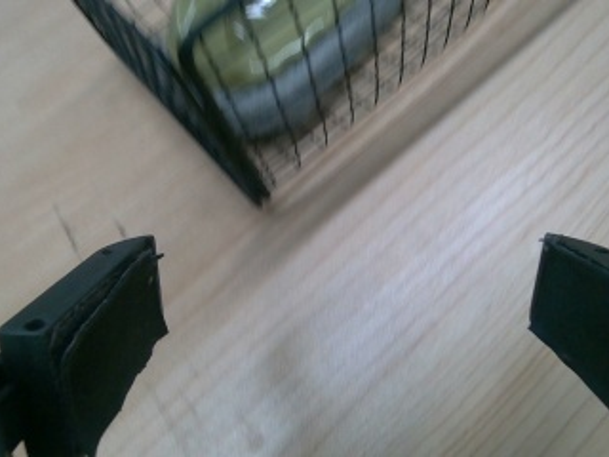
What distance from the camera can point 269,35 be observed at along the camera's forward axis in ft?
0.521

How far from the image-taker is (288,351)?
0.147 metres

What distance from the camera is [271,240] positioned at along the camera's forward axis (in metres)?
0.165

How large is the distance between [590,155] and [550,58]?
4.8 cm

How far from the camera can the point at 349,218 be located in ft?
0.532

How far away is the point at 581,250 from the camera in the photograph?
0.080m

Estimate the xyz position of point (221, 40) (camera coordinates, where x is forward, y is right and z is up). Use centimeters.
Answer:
(15.2, -3.1, 7.0)

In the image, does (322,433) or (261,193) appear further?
(261,193)

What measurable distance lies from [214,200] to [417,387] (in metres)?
0.109

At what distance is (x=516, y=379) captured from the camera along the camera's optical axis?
0.128 metres

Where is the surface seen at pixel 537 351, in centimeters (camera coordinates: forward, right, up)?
(12.9, 7.3, -3.8)

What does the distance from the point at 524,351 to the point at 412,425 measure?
0.139ft

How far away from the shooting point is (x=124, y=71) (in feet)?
0.733

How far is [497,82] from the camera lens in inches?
6.77

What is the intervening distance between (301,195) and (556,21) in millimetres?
133

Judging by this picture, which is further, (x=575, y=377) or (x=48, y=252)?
(x=48, y=252)

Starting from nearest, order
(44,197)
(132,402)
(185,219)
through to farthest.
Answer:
(132,402), (185,219), (44,197)

